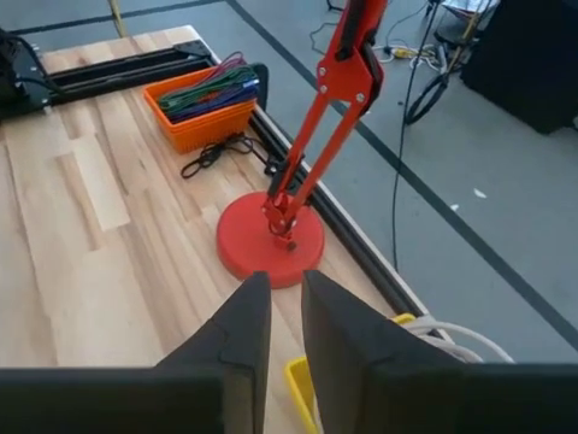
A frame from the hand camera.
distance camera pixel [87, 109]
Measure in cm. about 66.3 centimeters
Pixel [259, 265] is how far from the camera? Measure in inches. about 19.3 inches
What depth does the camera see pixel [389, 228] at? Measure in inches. about 67.2 inches
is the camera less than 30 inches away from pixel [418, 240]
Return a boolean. false
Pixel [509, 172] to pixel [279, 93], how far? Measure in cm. about 124.8 centimeters
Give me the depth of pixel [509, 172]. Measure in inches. about 80.2 inches
